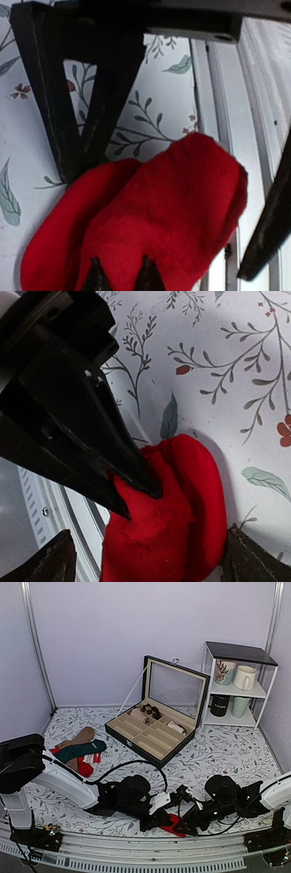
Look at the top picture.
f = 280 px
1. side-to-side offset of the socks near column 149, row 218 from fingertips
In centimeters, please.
right 0.9
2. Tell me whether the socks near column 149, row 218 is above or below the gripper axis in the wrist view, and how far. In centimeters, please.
up 2.2
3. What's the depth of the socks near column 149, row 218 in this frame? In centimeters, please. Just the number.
9.0
